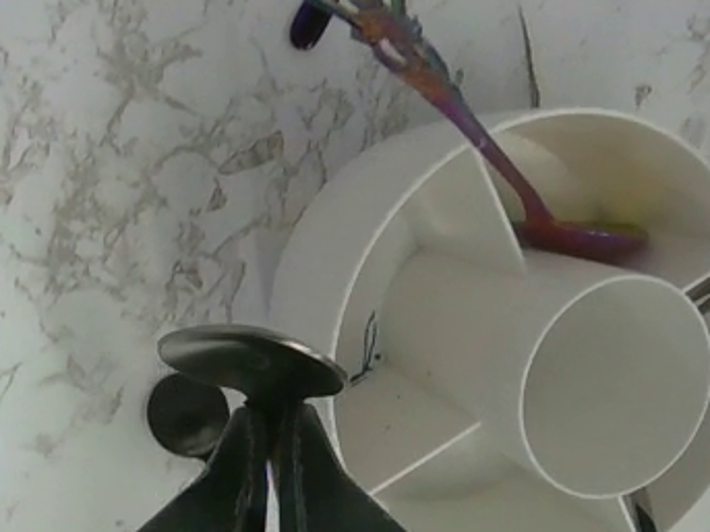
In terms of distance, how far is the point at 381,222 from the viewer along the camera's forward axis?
219 millimetres

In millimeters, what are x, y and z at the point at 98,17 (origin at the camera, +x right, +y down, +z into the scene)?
(-87, -84, 273)

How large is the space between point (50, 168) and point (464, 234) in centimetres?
14.1

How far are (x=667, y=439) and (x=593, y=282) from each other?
0.057 metres

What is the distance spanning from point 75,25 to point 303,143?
0.089 m

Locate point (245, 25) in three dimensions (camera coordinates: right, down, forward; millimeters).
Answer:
(-39, -85, 291)

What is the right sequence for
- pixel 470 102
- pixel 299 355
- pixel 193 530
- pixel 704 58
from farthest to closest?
pixel 704 58 > pixel 470 102 > pixel 299 355 > pixel 193 530

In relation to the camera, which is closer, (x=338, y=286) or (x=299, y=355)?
(x=299, y=355)

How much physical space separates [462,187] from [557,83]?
4.83 inches

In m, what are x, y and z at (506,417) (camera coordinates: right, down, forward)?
(0.040, 0.041, 0.221)

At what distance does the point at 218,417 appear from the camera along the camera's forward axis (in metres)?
0.299

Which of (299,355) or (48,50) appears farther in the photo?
(48,50)

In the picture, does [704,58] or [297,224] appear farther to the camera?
[704,58]

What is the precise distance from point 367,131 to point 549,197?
76 millimetres

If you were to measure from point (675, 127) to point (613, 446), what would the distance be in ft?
0.571

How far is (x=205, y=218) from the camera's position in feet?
0.969

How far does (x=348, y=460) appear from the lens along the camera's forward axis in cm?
24.7

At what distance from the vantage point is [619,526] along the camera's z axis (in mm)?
270

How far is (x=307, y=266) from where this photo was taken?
0.832 feet

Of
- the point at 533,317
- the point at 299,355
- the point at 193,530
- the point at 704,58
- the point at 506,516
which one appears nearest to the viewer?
the point at 193,530

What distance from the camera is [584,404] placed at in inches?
10.36

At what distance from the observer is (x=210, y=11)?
28.6 centimetres

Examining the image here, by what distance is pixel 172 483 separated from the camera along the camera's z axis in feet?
0.998
